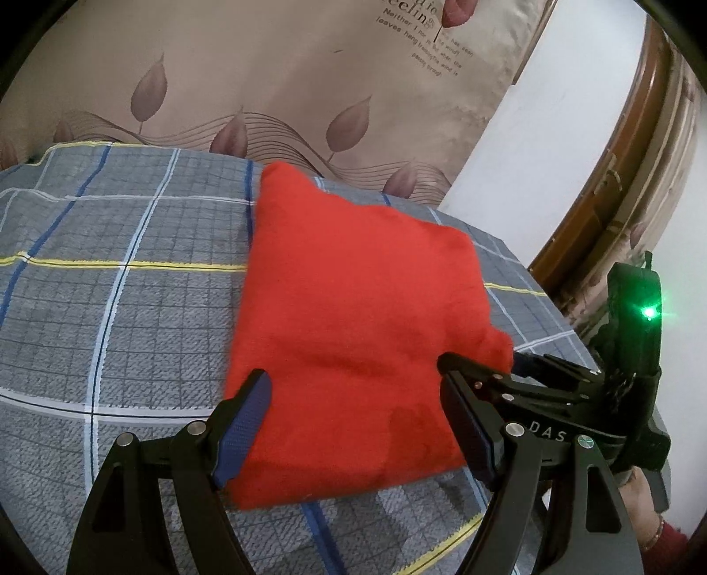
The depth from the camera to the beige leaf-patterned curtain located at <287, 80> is twenty-five centimetres.
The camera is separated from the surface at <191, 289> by sixteen centimetres.
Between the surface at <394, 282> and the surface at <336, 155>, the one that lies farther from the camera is the surface at <336, 155>.
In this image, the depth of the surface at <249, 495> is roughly eight centimetres.
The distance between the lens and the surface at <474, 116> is thirty-five centimetres.
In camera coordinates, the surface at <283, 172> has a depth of twenty-one centimetres.
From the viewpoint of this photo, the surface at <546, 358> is nineteen centimetres away.
